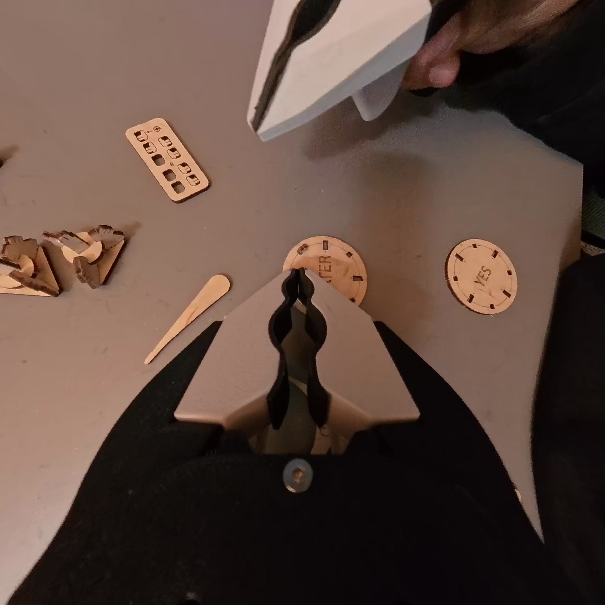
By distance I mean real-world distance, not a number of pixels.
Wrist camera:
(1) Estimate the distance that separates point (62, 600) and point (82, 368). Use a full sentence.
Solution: The vector from point (62, 600) to point (82, 368) has a length of 0.117 m.
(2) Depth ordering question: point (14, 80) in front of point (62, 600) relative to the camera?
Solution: no
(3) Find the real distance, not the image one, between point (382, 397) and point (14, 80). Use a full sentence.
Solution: Going straight from point (382, 397) to point (14, 80) covers 0.256 m.
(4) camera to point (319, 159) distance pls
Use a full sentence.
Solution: The distance between the lens and point (319, 159) is 0.171 m.
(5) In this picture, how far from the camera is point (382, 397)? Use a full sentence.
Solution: The distance between the lens and point (382, 397) is 0.070 m.
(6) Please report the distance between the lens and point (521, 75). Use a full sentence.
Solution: From the viewpoint of this photo, point (521, 75) is 0.160 m away.
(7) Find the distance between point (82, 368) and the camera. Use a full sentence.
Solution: Relative to the camera, point (82, 368) sits at a depth of 0.126 m.
